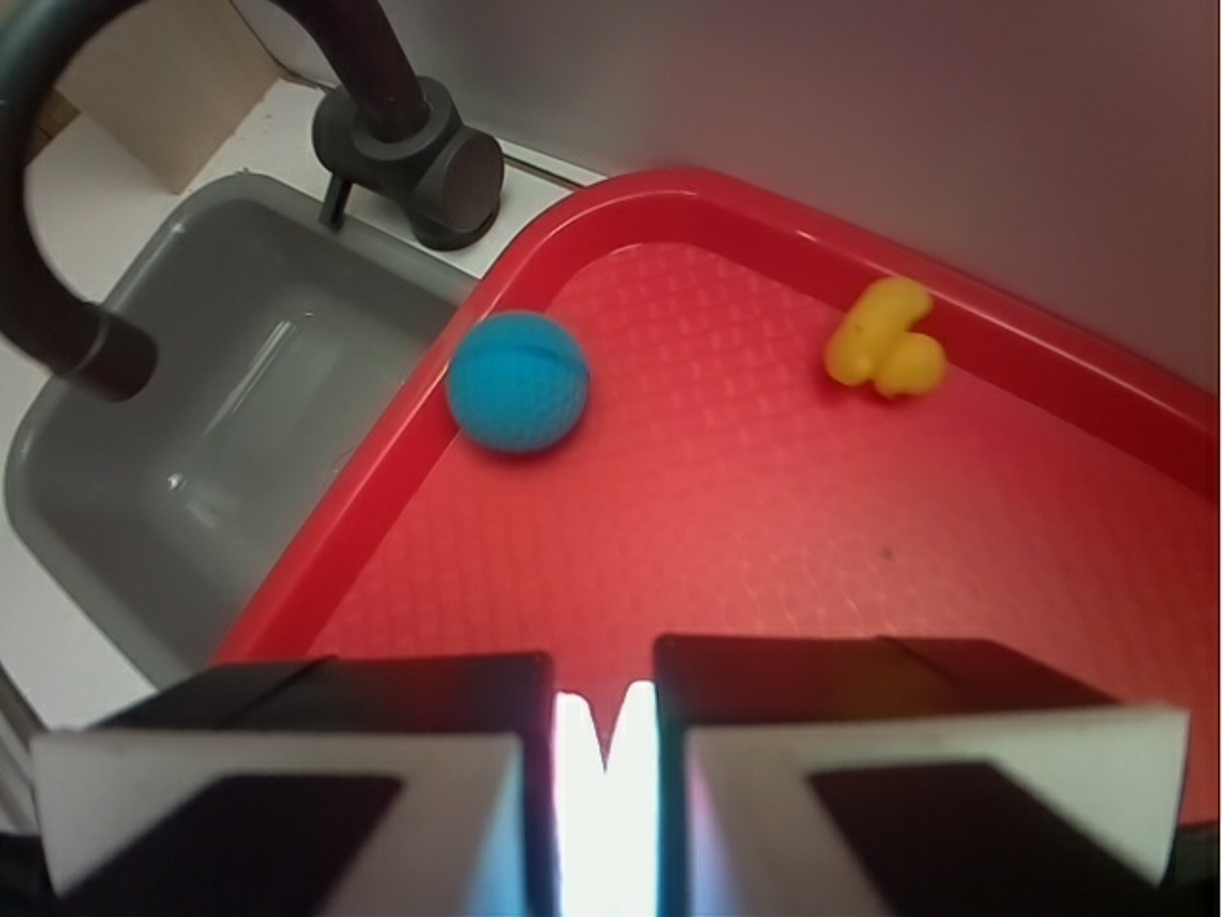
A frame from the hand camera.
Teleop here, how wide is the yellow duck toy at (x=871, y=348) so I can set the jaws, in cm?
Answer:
Maybe 2.5 cm.
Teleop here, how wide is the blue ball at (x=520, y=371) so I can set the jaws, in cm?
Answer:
Maybe 4.0 cm.
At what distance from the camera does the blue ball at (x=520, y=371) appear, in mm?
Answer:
Approximately 172 mm.
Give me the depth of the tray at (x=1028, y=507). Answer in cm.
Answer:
The tray at (x=1028, y=507) sits about 16.7 cm away.
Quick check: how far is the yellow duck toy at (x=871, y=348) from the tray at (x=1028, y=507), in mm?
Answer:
approx 63 mm
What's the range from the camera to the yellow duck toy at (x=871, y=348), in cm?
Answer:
Looks like 16.5 cm.
